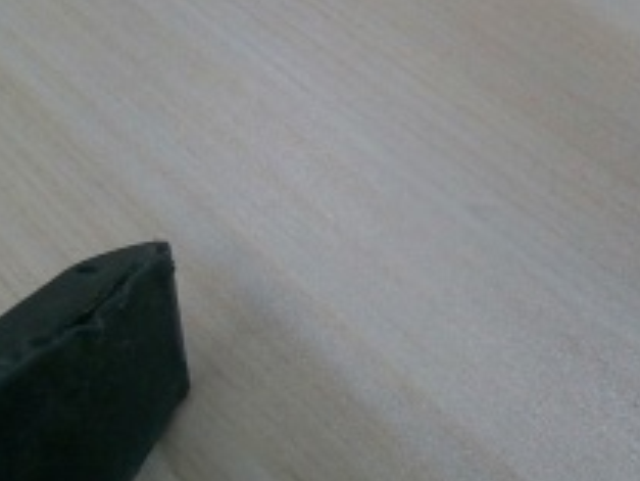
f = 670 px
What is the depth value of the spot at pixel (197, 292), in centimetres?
11.1 cm
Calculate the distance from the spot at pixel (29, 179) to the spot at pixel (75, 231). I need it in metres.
0.014 m
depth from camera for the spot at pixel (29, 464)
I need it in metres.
0.064 m
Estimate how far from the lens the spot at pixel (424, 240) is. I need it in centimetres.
10.8 cm
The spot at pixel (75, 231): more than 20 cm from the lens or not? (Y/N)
N
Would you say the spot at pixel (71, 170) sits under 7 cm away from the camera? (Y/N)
N
